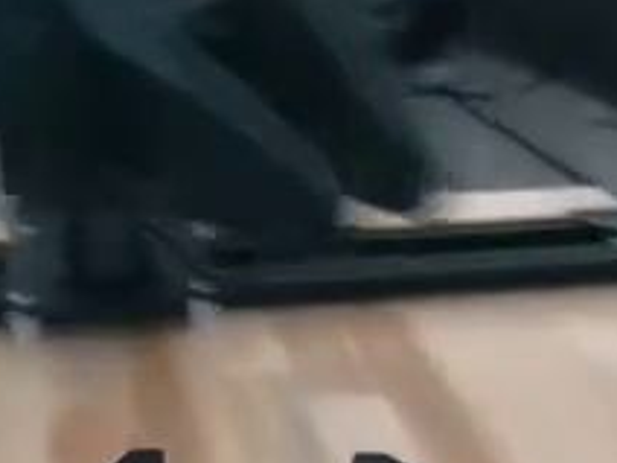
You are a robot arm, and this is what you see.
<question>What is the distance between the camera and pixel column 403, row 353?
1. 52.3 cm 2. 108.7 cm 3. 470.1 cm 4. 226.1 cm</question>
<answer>1. 52.3 cm</answer>
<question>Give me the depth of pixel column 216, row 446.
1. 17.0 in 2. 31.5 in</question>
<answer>1. 17.0 in</answer>
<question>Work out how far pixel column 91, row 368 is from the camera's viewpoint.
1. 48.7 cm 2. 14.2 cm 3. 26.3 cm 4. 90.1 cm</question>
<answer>1. 48.7 cm</answer>
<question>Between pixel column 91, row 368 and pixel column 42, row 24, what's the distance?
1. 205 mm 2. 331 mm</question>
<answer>2. 331 mm</answer>
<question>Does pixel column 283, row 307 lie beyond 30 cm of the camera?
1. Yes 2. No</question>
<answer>1. Yes</answer>
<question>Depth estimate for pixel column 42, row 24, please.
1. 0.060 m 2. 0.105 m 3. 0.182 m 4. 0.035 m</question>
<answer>3. 0.182 m</answer>
